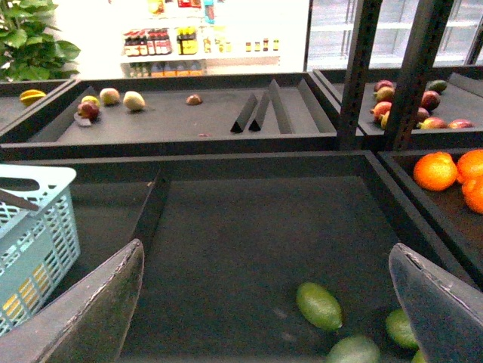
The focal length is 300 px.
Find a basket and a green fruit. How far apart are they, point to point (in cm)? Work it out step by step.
Basket: pixel (39, 241), depth ≈ 48.0 cm
Green fruit: pixel (319, 306), depth ≈ 47.6 cm
Difference across the image ≈ 46.1 cm
Depth difference = 48.0 − 47.6 = 0.4 cm
Distance = √(difference across the image² + depth difference²) = √(46.1² + 0.4²) = 46.1 cm
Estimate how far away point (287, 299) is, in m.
0.535
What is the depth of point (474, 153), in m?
0.793
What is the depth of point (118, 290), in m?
0.081
